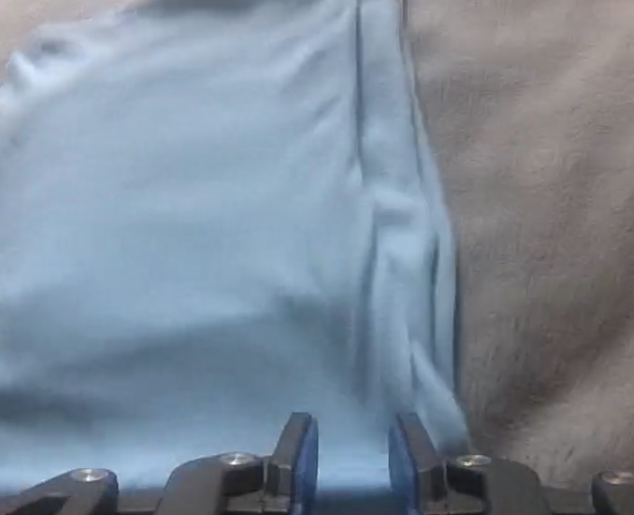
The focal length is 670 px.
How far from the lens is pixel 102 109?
305 mm

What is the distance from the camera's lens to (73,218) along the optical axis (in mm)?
257

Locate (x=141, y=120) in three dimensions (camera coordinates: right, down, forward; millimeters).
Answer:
(-78, -62, 291)

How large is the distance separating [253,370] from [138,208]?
92 mm

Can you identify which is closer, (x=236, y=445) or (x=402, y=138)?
(x=236, y=445)

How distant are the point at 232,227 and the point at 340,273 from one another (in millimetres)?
49

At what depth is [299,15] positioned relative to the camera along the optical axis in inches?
12.47

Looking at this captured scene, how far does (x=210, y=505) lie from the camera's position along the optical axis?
0.081m

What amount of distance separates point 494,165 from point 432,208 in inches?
1.46

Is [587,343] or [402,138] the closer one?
[587,343]

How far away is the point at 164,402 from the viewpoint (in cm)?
19.0

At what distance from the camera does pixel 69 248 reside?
0.245 m

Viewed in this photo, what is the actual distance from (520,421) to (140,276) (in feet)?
0.439

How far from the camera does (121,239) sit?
0.793 ft

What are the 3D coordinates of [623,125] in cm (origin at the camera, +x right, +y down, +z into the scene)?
(11.5, -5.1, 23.2)

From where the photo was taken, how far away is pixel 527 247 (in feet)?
0.669

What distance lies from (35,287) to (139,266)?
1.68 inches

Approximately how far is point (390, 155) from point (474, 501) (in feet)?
0.519

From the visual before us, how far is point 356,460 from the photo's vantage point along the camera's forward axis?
15.4cm

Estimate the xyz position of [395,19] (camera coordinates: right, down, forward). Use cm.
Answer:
(3.5, -10.8, 29.0)
